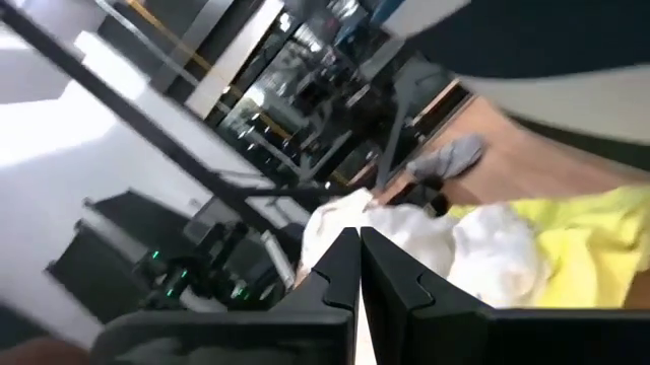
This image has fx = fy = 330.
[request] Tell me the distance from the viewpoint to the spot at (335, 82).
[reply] 0.614 metres
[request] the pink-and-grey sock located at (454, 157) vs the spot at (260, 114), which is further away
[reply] the spot at (260, 114)
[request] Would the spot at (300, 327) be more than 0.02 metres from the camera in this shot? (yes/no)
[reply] yes
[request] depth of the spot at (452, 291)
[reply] 0.063 metres
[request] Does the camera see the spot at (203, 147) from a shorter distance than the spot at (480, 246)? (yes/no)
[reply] no
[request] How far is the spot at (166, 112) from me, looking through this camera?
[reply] 3.379 metres
